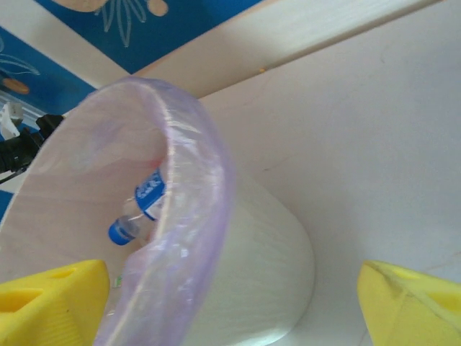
sideways offset of the blue-label bottle at (x=149, y=193) from fingertips - 9 centimetres to the left.
jaw tip to the bin at (x=266, y=267) distance - 18 centimetres.
